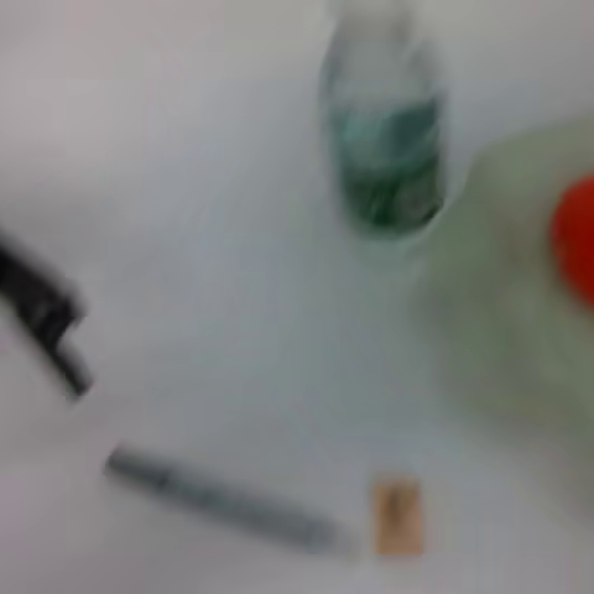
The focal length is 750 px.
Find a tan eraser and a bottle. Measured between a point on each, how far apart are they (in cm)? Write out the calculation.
Tan eraser: at (397, 495), depth ≈ 36.3 cm
Bottle: at (380, 93), depth ≈ 33.4 cm
Offset in the image plane ≈ 18.7 cm
Depth offset = 36.3 - 33.4 = 2.9 cm
Straight-line distance = √(offset in the image plane² + depth offset²) = √(18.7² + 2.9²) = 18.9 cm
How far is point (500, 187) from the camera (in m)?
0.413
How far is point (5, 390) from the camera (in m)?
0.401
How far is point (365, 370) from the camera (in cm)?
40.1
